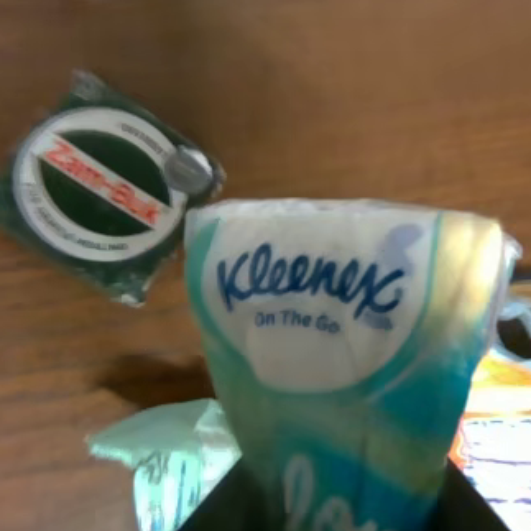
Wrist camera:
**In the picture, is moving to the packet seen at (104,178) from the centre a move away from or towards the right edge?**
away from

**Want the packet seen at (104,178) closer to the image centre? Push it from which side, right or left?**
left

